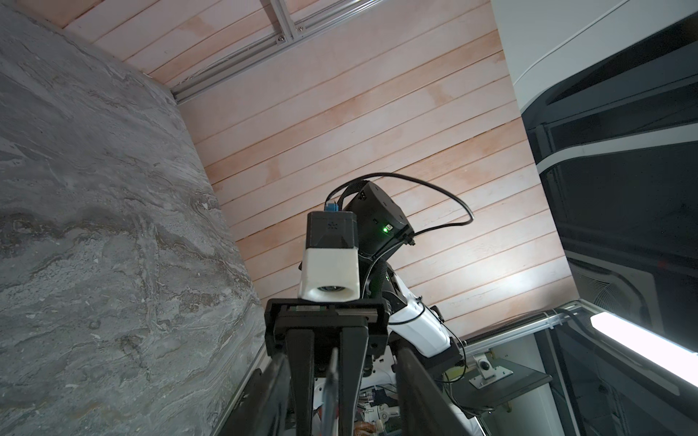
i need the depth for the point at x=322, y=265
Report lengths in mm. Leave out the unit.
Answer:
134
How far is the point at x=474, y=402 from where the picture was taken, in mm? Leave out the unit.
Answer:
663
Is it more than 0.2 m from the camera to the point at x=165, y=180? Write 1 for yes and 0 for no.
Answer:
1
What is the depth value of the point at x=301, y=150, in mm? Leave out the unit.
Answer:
768
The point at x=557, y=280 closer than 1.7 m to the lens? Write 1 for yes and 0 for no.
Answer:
1
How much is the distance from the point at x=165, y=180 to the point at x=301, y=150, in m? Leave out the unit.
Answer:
0.370
